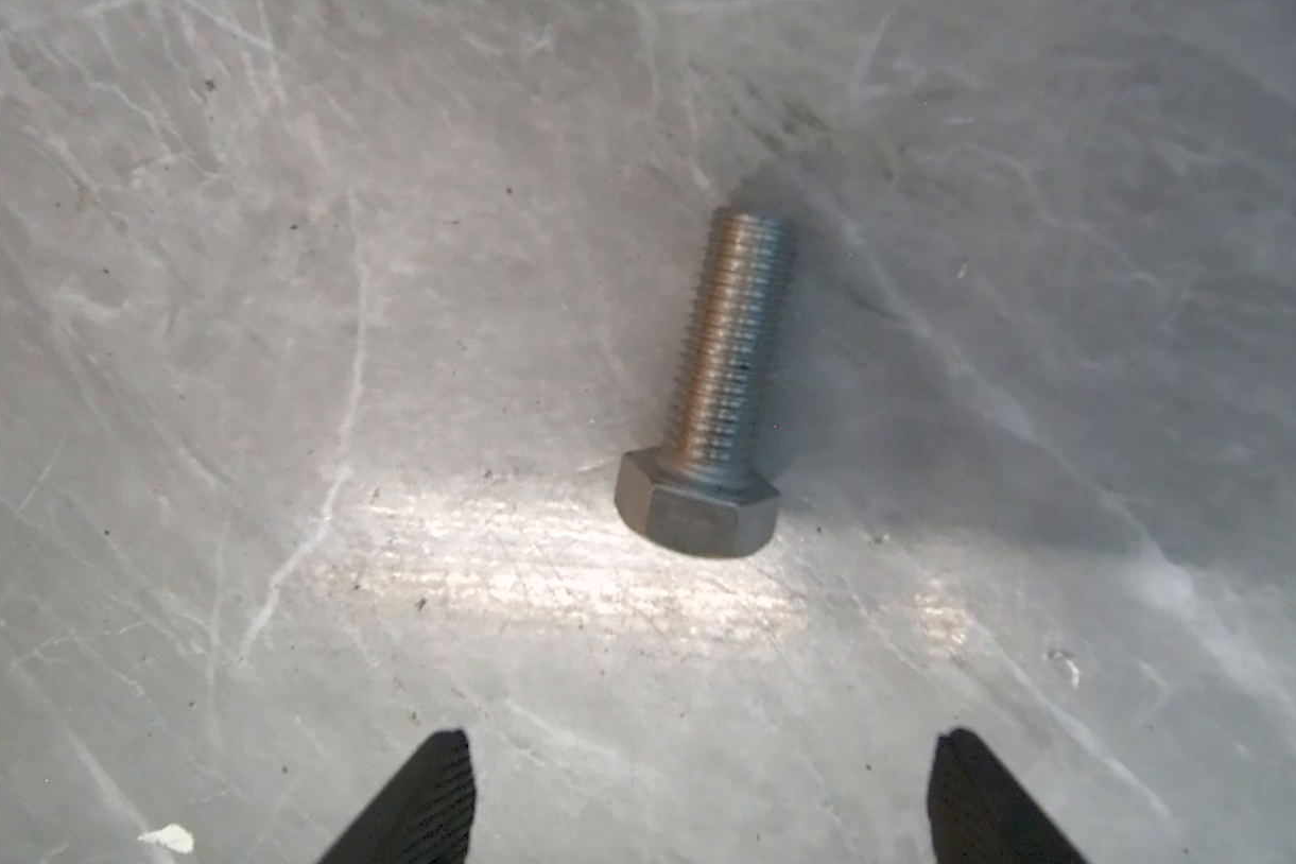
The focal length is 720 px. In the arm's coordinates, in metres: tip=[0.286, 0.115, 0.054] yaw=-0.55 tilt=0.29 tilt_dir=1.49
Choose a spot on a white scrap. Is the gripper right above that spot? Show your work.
White scrap: at (167, 839)
Going straight down, the gripper lands at: (721, 596)
Offset right in the picture ≈ -0.126 m
Offset up in the picture ≈ -0.066 m
Picture right, in the arm's axes = (cos(yaw), sin(yaw)) = (cos(-0.55), sin(-0.55)) = (0.853, -0.523)
Picture up, in the arm's axes = (-sin(yaw), cos(yaw)) = (0.523, 0.853)
Move = offset right × picture right + offset up × picture up = -0.126 × (0.853, -0.523) + (-0.066) × (0.523, 0.853) = (-0.142, 0.010) m
Target = tip + move = (0.286, 0.115) + (-0.142, 0.010) = (0.144, 0.125) m
Length of the move = √((-0.142)² + 0.010²) = 0.142 m
Lined up (within 0.02 m)? 0.142 ≥ 0.02, so no
